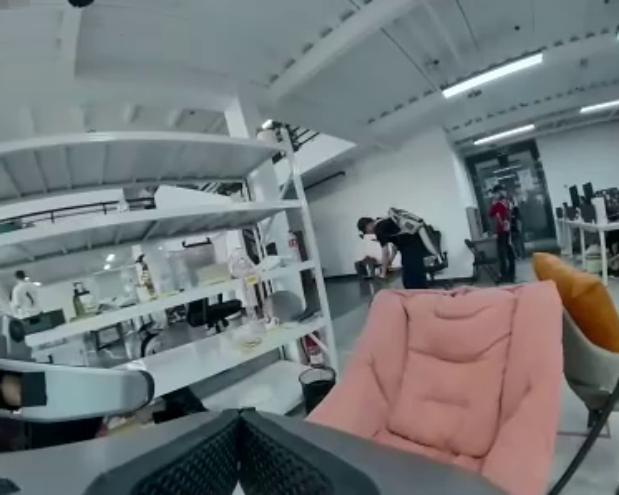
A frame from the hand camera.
**Question:** From the camera's point of view, is the chair at <458, 369> more than 1.8 m away?
A. Yes
B. No
**Answer:** B

**Question:** Is the spot at pixel <85, 125> nearer to the camera than the spot at pixel <407, 208>, or the other way round?
A. the spot at pixel <85, 125>
B. the spot at pixel <407, 208>
**Answer:** A

**Question:** If I'm looking through this camera, how far away is the spot at pixel <452, 117>?
A. 6.23 m
B. 4.20 m
**Answer:** B

**Question:** Compute the depth of the spot at pixel <131, 153> in camera coordinates.
A. 1.11 m
B. 1.96 m
**Answer:** A

**Question:** Tell me how far into the scene the spot at pixel <62, 316> sits, measured from the camera.
A. 0.72 m
B. 1.40 m
**Answer:** A

**Question:** Which is at a greater distance from the camera, the spot at pixel <314, 127> or the spot at pixel <284, 319>?
A. the spot at pixel <284, 319>
B. the spot at pixel <314, 127>
**Answer:** B

